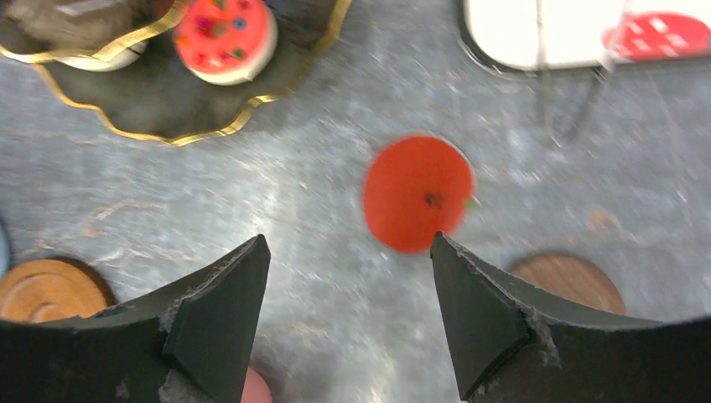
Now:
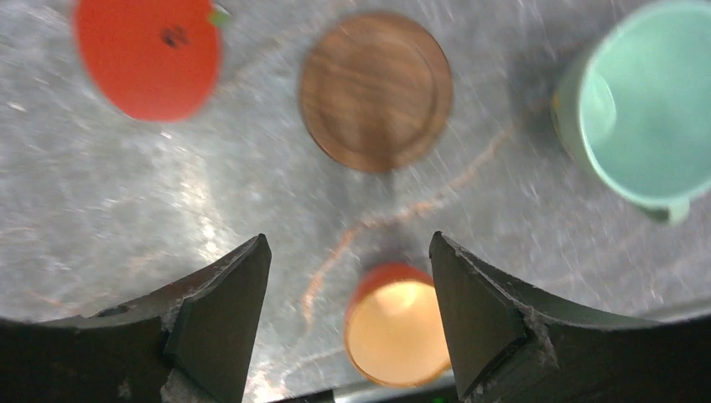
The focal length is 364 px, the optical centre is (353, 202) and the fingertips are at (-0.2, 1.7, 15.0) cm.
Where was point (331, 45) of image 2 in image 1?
[541, 266]
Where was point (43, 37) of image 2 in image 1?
[349, 155]
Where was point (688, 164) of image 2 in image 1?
out of view
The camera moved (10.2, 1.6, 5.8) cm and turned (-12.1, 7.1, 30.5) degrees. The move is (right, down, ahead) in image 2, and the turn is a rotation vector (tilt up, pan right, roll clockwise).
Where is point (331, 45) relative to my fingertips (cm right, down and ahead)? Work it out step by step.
Match in image 1: (541, 266)
Lens distortion: small
Without the rotation = (541, 266) rotated by (12.1, -7.1, -30.5) degrees = (477, 102)
Parallax in x = 477 − 331 = 146 px
Pixels from centre = 477 − 353 = 124 px
Depth = (focal length × move right − pixels from centre × move ahead) ÷ parallax = (364 × 10.2 − 124 × 5.8) ÷ 146 = (3712.8 − 719.2) ÷ 146 = 2993.6 ÷ 146 = 20.5 cm
Right of the camera = (x − centre x) × depth ÷ focal length = (331 − 353) × 20.5 ÷ 364 = -1.2 cm
Down from the camera = (y − centre y) × depth ÷ focal length = (45 − 202) × 20.5 ÷ 364 = -8.8 cm
Offset = (right, down, depth) − fingertips = (-1.2, -8.8, 20.5) − (-0.2, 1.7, 15.0) = (-1.0, -10.5, 5.5) cm
Between the fingers? no
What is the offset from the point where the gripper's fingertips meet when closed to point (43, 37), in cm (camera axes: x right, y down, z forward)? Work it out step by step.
Match in image 1: (349, 155)
Lens distortion: small
Without the rotation = (349, 155) rotated by (12.1, -7.1, -30.5) degrees = (258, 97)
Parallax in x = 258 − 43 = 215 px
Pixels from centre = 258 − 353 = -95 px
Depth = (focal length × move right − pixels from centre × move ahead) ÷ parallax = (364 × 10.2 − (-95) × 5.8) ÷ 215 = (3712.8 − (-551)) ÷ 215 = 4263.8 ÷ 215 = 19.8 cm
Right of the camera ≈ -17.1 cm
Down from the camera ≈ -9.1 cm
Offset = (right, down, depth) − fingertips = (-17.1, -9.1, 19.8) − (-0.2, 1.7, 15.0) = (-16.9, -10.8, 4.8) cm
Between the fingers? no
